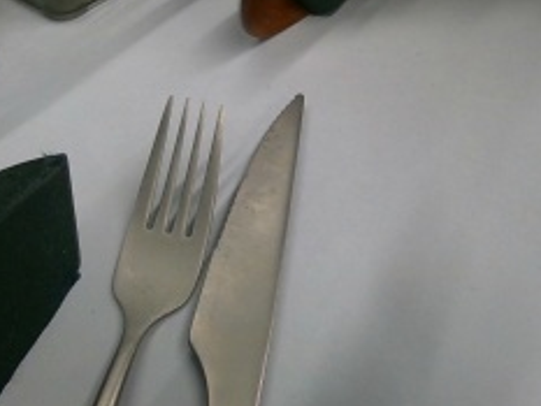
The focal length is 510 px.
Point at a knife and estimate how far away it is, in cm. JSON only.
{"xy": [233, 314], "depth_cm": 13.5}
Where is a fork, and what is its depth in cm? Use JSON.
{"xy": [161, 254], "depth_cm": 14.6}
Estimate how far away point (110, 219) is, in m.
0.154
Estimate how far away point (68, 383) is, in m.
0.122
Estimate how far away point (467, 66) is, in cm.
22.3
